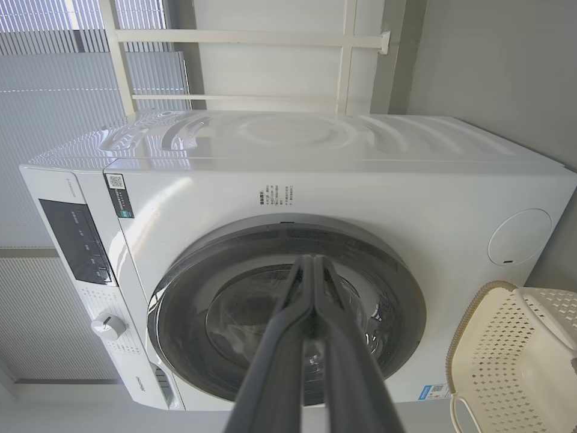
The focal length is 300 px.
In this photo, of the spot at pixel column 51, row 267 and the spot at pixel column 131, row 260, the more distant one is the spot at pixel column 51, row 267.
In this photo, of the spot at pixel column 304, row 38 and the spot at pixel column 494, row 241, the more distant one is the spot at pixel column 304, row 38.
In this photo, of the spot at pixel column 145, row 142 and the spot at pixel column 90, row 358, the more distant one is the spot at pixel column 90, row 358.
Along the camera's viewing axis, the spot at pixel column 564, row 79 is 17 inches out.
The distance from the spot at pixel column 564, row 79 to the spot at pixel column 131, row 260 is 29 inches.
Going straight from the spot at pixel column 90, row 358 to the spot at pixel column 494, row 241 covers 83 inches.
The vector from the spot at pixel column 304, row 38 to the spot at pixel column 145, row 142 has a length of 26 inches.
